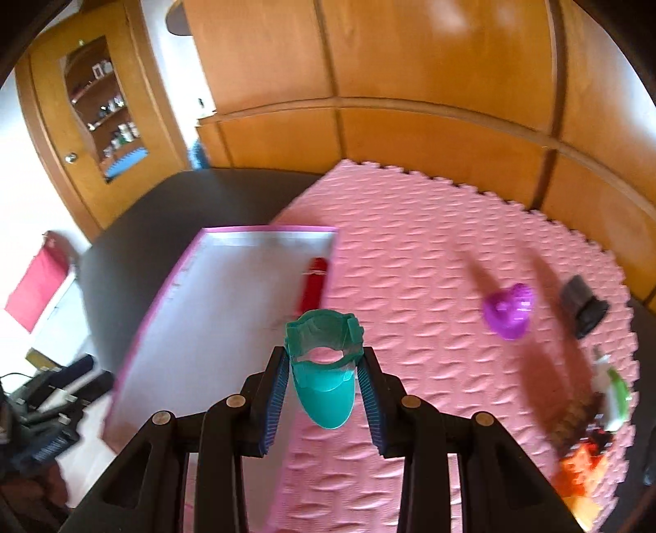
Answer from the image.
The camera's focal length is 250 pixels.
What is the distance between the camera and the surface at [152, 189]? I'd say 30.1 inches.
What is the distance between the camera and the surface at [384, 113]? I'd say 13.8 inches.
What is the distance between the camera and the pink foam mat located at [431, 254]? I'd say 10.9 inches.
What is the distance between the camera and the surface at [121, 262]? I'd say 18.0 inches.
